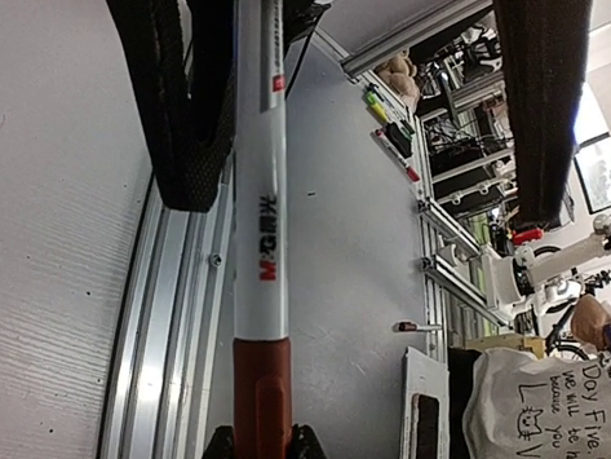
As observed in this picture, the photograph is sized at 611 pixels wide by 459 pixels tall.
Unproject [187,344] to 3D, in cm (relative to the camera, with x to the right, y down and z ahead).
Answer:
(-10.1, 10.0, 36.3)

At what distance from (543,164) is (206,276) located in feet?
1.185

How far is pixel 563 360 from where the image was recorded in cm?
85.0

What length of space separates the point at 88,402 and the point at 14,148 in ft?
0.693

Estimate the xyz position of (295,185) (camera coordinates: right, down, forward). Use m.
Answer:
(-0.013, -0.054, 0.544)

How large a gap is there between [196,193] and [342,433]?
0.472m

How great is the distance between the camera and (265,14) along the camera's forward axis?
0.081m

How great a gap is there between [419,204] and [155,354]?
1.993 feet

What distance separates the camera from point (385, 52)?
0.717m

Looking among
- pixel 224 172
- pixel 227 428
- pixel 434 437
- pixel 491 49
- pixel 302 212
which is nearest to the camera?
pixel 227 428

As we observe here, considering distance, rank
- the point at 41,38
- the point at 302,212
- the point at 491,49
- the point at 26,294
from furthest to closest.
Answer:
the point at 491,49 → the point at 302,212 → the point at 41,38 → the point at 26,294

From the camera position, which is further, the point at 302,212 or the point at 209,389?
the point at 302,212

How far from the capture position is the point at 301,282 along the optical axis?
50.2 cm

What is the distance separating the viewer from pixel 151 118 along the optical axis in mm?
77

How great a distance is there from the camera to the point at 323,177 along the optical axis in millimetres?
600

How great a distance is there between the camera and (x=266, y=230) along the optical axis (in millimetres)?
77

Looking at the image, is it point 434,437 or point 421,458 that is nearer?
point 421,458

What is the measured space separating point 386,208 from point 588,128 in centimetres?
514.1

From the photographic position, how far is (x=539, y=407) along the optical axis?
0.795 meters

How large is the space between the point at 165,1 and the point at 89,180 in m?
0.315

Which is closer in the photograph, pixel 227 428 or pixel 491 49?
pixel 227 428

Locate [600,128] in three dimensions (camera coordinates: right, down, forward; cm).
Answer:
(355.2, -116.1, 438.4)

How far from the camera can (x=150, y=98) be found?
0.246ft
